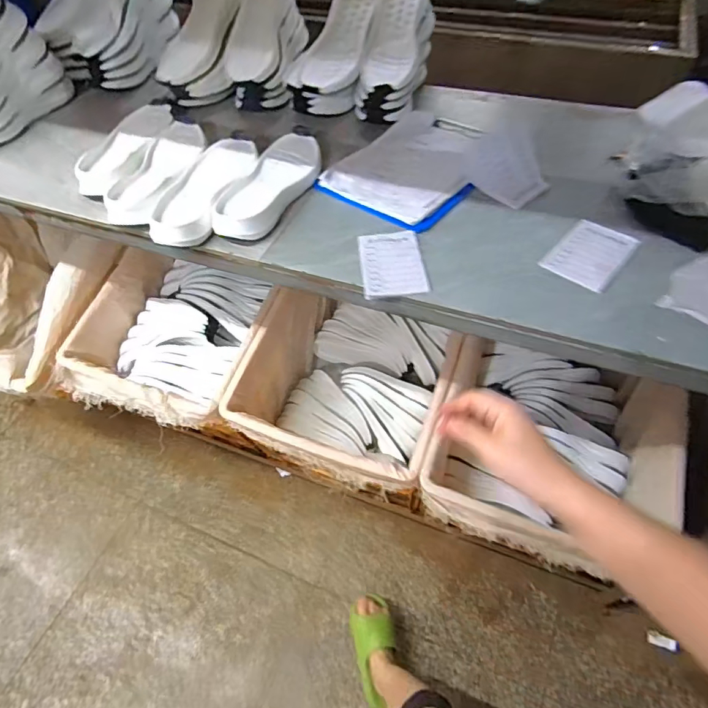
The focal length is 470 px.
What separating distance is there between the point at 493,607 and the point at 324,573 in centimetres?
45.7

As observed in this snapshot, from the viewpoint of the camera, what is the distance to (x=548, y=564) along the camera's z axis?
0.886 metres

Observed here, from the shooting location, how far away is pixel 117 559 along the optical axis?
4.556ft

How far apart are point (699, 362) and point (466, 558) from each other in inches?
38.43

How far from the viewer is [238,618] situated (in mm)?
1265

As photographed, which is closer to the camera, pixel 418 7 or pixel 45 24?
pixel 418 7

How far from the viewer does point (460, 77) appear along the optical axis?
4.932ft

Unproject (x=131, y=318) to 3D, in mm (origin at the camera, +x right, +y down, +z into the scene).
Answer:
(-647, -104, 1354)

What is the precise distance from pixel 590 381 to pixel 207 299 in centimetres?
107.5

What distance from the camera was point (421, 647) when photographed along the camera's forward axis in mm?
1202

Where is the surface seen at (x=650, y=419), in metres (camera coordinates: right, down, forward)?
(0.666, 0.148, 1.048)

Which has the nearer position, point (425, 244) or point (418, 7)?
point (425, 244)

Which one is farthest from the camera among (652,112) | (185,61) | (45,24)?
(45,24)

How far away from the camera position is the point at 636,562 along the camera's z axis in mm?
336

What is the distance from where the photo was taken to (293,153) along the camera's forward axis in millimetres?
815

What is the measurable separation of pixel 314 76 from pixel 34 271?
113.7 centimetres

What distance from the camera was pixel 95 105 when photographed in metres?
1.028

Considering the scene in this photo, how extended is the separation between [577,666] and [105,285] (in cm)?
155.7

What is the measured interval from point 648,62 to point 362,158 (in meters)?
1.166

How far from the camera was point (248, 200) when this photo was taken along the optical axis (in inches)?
28.28

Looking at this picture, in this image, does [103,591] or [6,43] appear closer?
[6,43]

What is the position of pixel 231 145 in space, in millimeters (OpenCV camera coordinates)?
(-218, -370, 827)

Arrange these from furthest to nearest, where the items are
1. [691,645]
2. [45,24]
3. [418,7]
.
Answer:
[45,24] > [418,7] > [691,645]
